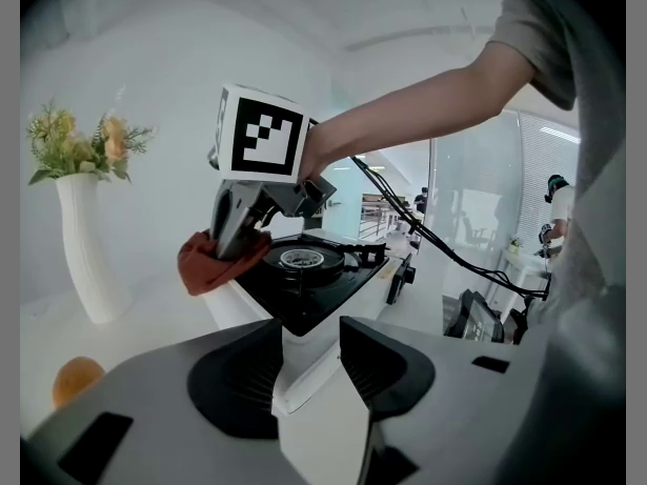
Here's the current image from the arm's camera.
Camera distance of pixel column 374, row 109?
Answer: It's roughly 132mm from the lens.
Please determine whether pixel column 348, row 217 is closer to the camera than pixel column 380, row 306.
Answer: No.
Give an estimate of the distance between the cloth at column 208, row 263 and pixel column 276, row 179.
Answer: ~130mm
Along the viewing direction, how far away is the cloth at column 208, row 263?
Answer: I'd estimate 161mm.
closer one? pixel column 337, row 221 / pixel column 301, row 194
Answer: Pixel column 301, row 194 is closest.
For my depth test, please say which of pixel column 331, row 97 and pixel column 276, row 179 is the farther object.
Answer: Looks like pixel column 331, row 97.
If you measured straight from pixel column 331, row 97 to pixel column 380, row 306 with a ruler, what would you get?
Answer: I'd say 1853mm.
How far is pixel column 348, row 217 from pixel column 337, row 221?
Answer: Roughly 265mm.
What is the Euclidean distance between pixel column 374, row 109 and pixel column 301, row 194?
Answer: Just about 119mm.
